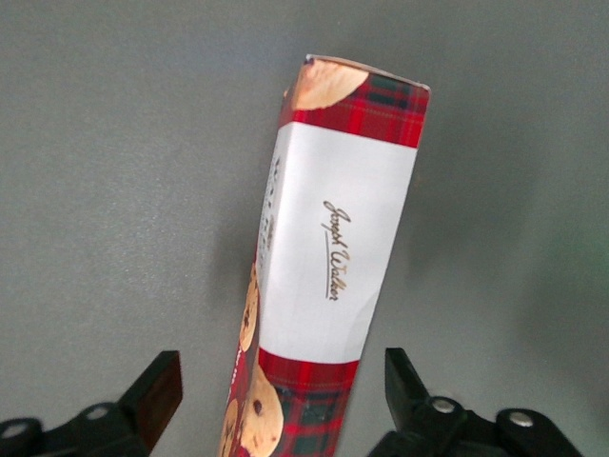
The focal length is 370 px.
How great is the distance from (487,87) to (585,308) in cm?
15.0

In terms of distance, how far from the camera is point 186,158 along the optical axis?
0.613 ft

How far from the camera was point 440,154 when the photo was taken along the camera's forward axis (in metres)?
0.199

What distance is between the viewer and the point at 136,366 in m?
0.207

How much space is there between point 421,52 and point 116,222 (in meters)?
0.179

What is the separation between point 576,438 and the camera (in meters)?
0.247

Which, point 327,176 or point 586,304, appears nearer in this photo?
point 327,176

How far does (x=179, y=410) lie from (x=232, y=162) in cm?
14.7

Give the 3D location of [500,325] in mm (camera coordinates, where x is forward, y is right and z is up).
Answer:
(224, 118, -56)

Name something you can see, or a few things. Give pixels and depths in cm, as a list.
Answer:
- cookie box [333,258]: 11.3 cm

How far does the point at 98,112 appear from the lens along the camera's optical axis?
7.03 inches

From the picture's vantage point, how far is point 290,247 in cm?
11.2

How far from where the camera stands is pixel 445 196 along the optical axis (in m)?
0.205

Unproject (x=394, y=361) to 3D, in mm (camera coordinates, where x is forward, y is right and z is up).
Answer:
(133, 32, -46)

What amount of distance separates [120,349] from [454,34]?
245 mm

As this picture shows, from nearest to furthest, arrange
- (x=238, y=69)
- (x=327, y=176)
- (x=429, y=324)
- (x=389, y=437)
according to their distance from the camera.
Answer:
(x=389, y=437) → (x=327, y=176) → (x=238, y=69) → (x=429, y=324)

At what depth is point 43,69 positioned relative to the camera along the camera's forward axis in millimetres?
172

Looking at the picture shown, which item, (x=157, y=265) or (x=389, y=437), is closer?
(x=389, y=437)
